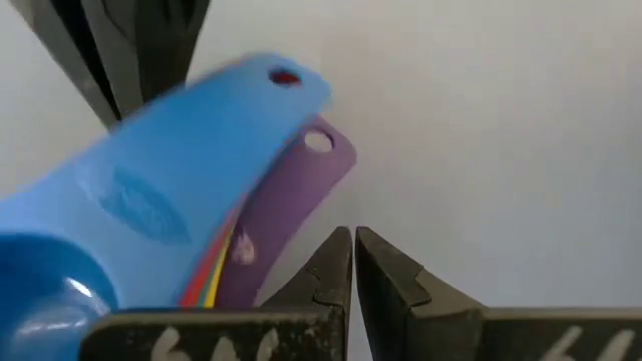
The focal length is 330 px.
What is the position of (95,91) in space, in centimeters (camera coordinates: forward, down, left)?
(7.2, -2.1, 5.1)

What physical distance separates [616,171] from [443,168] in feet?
0.33

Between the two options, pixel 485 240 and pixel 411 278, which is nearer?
pixel 411 278

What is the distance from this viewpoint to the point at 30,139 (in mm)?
130

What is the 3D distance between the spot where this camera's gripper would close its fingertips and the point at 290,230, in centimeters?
3.4

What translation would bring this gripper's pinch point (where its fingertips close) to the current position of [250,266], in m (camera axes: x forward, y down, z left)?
(0.017, 0.013, 0.039)

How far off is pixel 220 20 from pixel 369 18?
3.13 inches

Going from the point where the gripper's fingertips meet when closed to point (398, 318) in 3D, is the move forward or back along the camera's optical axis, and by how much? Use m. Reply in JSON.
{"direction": "back", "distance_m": 0.048}

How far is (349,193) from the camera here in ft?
0.47

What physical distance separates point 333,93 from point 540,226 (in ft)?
0.39

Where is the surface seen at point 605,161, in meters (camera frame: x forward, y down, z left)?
(0.173, -0.012, -0.152)

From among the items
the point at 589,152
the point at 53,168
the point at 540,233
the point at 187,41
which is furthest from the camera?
the point at 589,152

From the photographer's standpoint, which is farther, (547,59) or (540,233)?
(547,59)

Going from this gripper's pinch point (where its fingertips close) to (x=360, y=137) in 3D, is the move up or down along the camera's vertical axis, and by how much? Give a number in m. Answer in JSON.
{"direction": "up", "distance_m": 0.041}

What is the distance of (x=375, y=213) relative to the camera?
0.472 ft

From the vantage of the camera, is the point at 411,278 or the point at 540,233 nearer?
the point at 411,278

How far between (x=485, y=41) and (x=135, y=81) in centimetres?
18.7

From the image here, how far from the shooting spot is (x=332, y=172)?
0.478ft

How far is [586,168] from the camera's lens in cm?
16.9

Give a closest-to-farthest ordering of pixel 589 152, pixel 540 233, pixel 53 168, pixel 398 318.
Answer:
pixel 398 318 → pixel 53 168 → pixel 540 233 → pixel 589 152

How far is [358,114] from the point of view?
6.23 inches

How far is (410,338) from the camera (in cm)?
5.6

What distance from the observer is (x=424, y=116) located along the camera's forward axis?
164 mm

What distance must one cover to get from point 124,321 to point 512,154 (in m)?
0.18

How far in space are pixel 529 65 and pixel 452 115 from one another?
0.07 m

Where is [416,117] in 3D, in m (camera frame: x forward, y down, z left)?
(0.163, -0.033, -0.047)

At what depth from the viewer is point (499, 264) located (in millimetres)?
145
